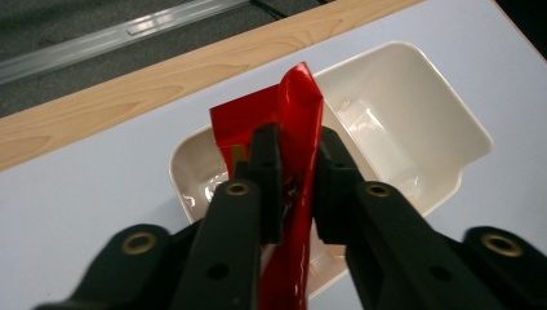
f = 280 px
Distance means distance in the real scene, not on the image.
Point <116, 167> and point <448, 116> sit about 30.9 cm from each other.
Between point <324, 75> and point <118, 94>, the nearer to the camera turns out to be point <324, 75>.
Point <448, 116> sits 24.7 cm from the camera.
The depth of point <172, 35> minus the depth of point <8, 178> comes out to 81.5 cm.
